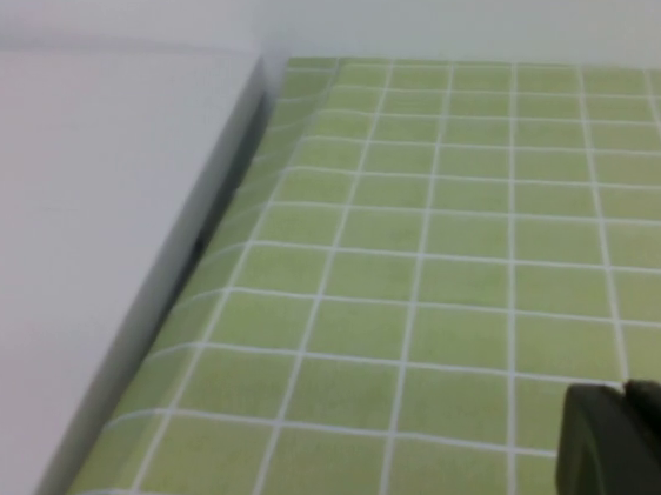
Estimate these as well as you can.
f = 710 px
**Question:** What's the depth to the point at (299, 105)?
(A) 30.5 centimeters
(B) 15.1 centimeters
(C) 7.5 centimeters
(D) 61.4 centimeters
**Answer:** D

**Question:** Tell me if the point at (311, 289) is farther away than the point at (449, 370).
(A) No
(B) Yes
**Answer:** B

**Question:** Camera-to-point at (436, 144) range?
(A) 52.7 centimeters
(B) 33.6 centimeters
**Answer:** A

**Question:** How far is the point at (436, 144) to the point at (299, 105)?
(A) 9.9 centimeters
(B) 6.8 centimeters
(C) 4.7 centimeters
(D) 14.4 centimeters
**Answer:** D

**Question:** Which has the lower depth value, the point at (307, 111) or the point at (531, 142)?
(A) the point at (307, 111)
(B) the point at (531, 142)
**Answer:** B

